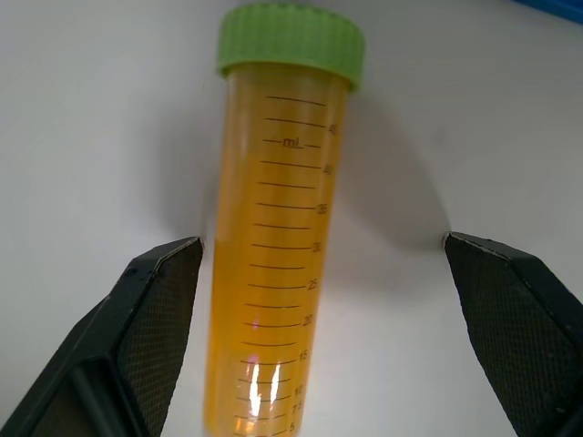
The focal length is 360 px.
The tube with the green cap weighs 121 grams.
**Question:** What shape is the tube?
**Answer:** It is a long, narrow cylinder.

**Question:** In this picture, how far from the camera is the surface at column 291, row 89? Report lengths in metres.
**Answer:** About 0.075 m

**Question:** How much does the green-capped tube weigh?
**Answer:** It weighs 121 grams.

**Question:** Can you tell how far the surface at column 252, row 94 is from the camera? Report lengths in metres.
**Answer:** About 0.076 m

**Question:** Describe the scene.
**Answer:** A yellow-orange tube with a green cap and dark measurement markings is on a pale surface. Two black gripper fingers reach in from the lower left and right, and a bit of something blue shows at the top right corner.

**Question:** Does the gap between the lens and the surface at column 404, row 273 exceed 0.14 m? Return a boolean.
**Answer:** False

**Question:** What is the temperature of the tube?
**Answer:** I can't tell the tube's temperature from a photo.

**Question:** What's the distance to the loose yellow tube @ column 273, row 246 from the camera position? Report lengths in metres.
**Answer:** About 0.081 m

